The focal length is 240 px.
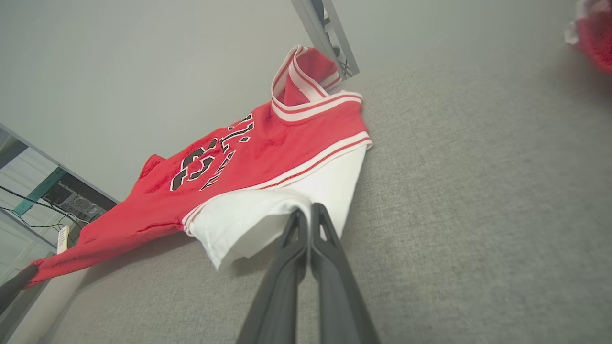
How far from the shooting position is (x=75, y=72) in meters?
0.61

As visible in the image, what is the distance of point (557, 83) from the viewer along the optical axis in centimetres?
13.0

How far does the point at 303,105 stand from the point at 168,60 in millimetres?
534

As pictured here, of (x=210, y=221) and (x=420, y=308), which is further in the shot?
(x=210, y=221)

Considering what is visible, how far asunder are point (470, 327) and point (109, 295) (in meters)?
0.32

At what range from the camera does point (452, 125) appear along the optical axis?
0.15m

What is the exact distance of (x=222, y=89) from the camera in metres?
0.63

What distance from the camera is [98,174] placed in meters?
0.87

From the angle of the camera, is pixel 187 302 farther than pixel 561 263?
Yes

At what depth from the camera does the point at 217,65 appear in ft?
1.91

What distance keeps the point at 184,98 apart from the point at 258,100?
20.7cm

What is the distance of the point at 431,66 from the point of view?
0.22 metres

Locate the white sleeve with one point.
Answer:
[306, 207]

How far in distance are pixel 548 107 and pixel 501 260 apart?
0.318 ft

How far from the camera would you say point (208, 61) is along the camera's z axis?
0.58 metres

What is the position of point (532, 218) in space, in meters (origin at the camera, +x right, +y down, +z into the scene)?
(0.094, 0.011, 0.094)

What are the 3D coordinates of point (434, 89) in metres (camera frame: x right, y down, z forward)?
(0.104, -0.081, 0.186)

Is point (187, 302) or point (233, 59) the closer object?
point (187, 302)
